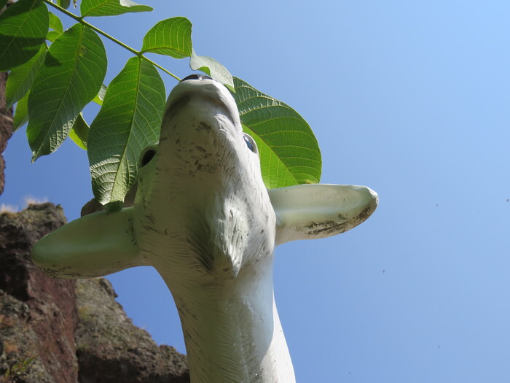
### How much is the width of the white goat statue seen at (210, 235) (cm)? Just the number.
32.0

